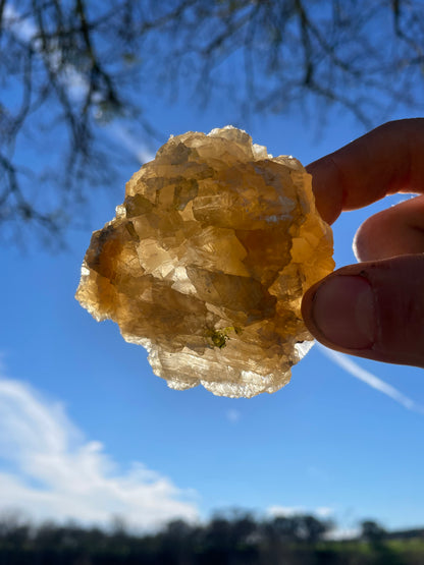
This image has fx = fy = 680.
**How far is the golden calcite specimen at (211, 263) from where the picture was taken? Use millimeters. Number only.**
138

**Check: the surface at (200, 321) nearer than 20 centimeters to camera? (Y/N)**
Y.

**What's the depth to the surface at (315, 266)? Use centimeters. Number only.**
14.6

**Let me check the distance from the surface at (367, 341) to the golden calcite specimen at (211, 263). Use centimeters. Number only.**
3.6

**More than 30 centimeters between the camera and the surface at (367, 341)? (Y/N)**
N.

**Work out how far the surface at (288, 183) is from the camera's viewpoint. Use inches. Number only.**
5.5

